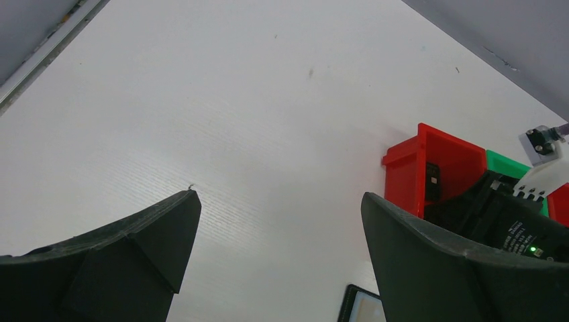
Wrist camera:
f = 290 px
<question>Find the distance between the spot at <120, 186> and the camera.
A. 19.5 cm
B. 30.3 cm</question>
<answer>B</answer>
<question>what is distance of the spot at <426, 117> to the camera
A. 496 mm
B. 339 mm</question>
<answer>A</answer>
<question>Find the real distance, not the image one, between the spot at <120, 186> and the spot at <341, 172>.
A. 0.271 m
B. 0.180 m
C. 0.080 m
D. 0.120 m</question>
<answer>A</answer>
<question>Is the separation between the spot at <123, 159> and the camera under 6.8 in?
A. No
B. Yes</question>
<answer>A</answer>
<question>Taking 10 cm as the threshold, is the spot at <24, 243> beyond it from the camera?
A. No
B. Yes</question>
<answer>B</answer>
